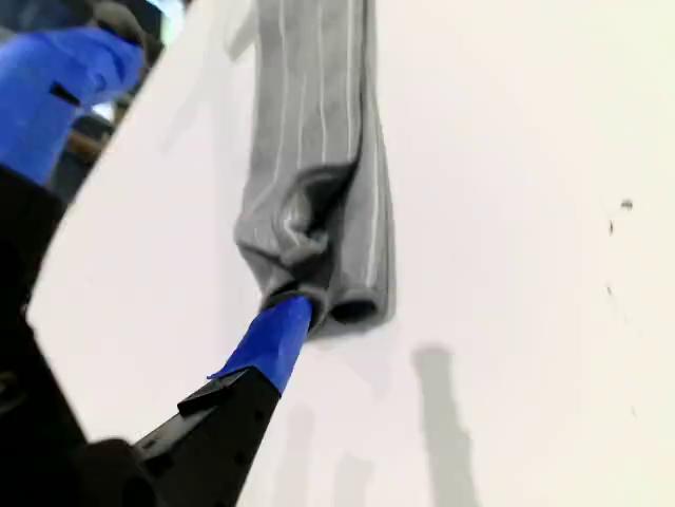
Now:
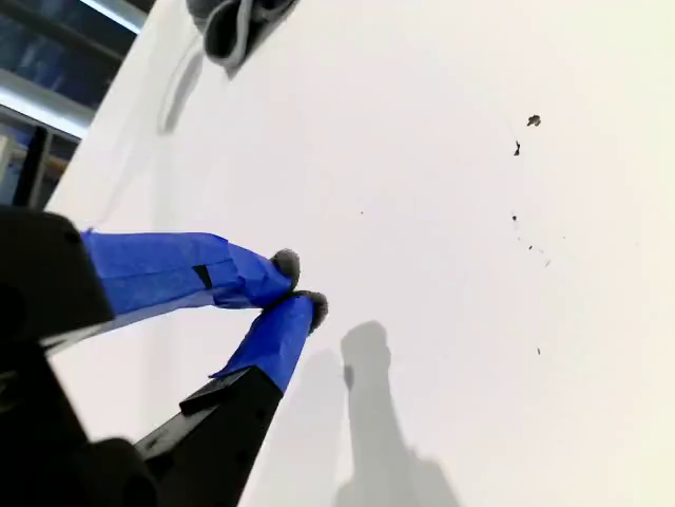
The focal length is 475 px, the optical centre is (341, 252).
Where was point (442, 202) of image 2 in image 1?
[538, 262]
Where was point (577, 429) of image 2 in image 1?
out of view
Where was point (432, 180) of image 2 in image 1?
[529, 241]
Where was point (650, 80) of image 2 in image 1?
out of view
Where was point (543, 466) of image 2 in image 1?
out of view
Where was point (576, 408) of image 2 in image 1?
out of view
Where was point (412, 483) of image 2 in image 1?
out of view
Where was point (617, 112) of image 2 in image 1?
out of view
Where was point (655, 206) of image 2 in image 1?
out of view
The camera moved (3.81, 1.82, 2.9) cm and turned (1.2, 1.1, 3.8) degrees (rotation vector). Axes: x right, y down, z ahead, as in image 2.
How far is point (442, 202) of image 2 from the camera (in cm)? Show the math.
Same point in image 1: (538, 262)
Lens distortion: small
Without the rotation = (538, 262) rotated by (-1.2, -1.1, -3.8) degrees = (528, 259)
Disparity in x = 528 − 442 = 86 px
Pixels from centre = 528 − 341 = 187 px
Depth = (focal length × move right − pixels from centre × move ahead) ÷ disparity = (475 × 3.81 − 187 × 2.9) ÷ 86 = (1809.75 − 542.3) ÷ 86 = 1267.45 ÷ 86 = 14.7 cm
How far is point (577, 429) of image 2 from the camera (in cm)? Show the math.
Same point in image 1: out of view, so can't triangulate
Estimated depth ≈ 10.4 cm
